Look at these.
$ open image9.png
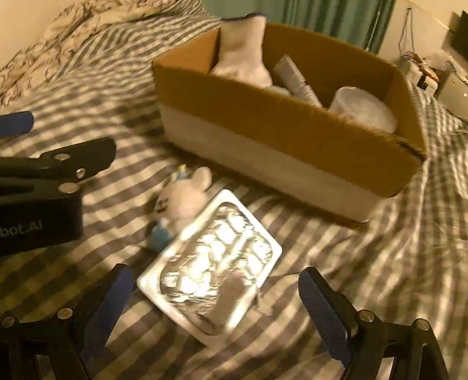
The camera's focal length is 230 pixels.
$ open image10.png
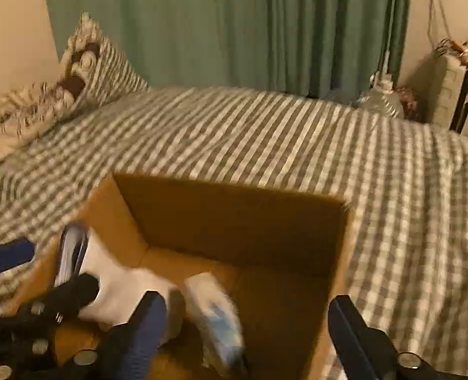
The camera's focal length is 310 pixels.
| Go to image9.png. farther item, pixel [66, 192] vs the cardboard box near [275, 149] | the cardboard box near [275, 149] |
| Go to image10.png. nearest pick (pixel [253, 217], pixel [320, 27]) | pixel [253, 217] |
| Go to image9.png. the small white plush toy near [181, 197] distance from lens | 16 centimeters |
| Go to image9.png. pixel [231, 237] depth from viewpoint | 16 centimeters |
